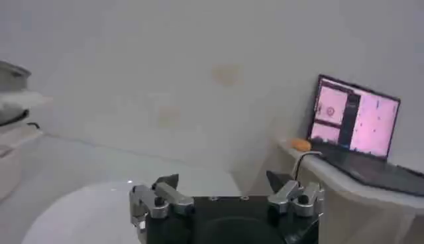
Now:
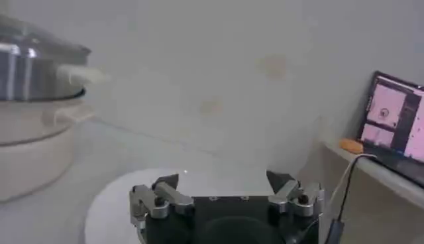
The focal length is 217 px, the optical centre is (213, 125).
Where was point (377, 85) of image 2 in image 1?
[322, 87]
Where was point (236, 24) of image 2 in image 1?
[187, 37]
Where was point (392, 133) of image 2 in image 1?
[338, 129]
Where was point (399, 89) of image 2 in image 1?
[341, 90]
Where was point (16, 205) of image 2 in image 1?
out of view
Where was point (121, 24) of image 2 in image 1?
[73, 41]
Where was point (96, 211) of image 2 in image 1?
[38, 230]
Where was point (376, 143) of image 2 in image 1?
[325, 140]
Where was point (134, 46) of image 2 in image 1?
[88, 62]
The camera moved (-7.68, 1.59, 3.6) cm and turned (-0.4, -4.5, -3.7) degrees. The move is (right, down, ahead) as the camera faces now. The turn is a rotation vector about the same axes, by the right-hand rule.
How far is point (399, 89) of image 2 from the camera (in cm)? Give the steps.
Match in image 1: (341, 90)
Lens distortion: small
Without the rotation = (341, 90) rotated by (0.4, 4.5, 3.7) degrees = (367, 96)
Shift in x = 367 − 399 = -32 px
Pixels from centre = 367 − 213 = 154 px
Depth = (focal length × move right − pixels from centre × move ahead) / shift = (217 × (-7.68) − 154 × 3.6) / (-32) = (-1666.56 − 554.4) / (-32) = -2220.96 / (-32) = 69.4 cm
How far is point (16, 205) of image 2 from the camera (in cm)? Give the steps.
Match in image 1: out of view, so can't triangulate
Depth by eye ≈ 29.6 cm
